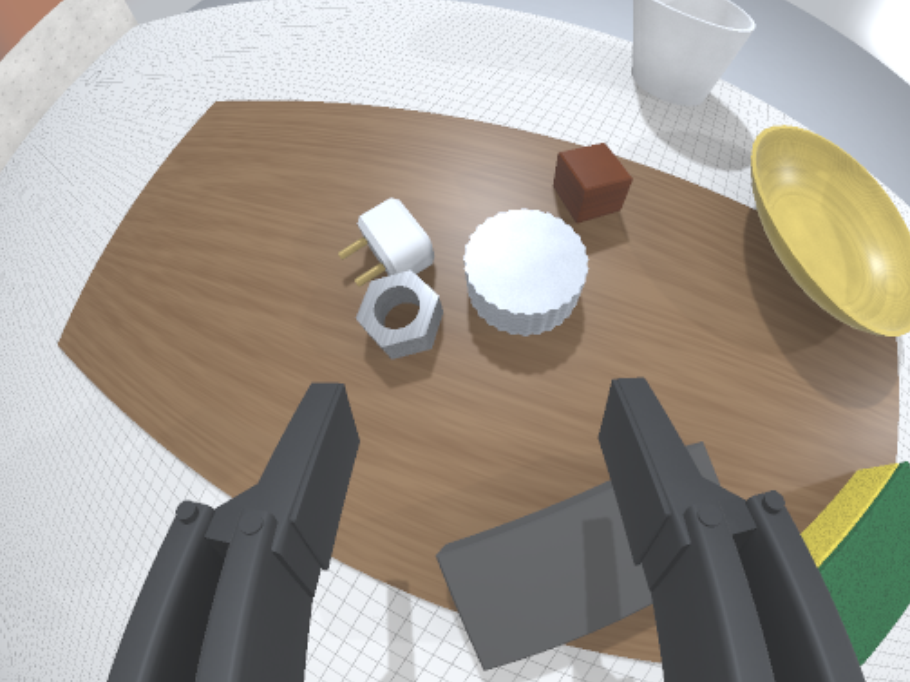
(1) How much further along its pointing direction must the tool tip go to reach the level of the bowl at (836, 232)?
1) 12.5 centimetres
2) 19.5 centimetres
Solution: 1) 12.5 centimetres
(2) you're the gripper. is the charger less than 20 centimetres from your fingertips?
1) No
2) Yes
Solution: 2) Yes
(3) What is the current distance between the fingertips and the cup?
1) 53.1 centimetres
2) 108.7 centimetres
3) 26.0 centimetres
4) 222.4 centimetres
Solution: 3) 26.0 centimetres
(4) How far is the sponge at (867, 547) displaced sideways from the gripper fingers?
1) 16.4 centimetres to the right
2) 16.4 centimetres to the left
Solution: 1) 16.4 centimetres to the right
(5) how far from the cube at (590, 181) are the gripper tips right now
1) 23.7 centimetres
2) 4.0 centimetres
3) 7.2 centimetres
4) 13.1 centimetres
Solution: 4) 13.1 centimetres
